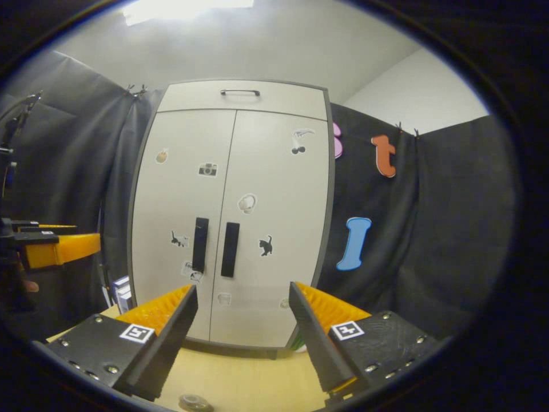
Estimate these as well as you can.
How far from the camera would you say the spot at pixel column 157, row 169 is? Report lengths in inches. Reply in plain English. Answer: The range from the camera to the spot at pixel column 157, row 169 is 15.7in.
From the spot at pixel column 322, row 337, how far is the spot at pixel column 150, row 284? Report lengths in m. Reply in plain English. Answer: A string stretched from the spot at pixel column 322, row 337 to the spot at pixel column 150, row 284 would measure 0.506m.
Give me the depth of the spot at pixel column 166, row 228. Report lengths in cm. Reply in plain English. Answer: The camera is separated from the spot at pixel column 166, row 228 by 39.3cm.
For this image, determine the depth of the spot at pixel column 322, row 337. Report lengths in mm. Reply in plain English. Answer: Measured from the camera, the spot at pixel column 322, row 337 is 70mm away.
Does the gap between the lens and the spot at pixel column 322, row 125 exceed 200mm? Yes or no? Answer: yes
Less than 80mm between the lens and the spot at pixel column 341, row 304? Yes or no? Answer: no
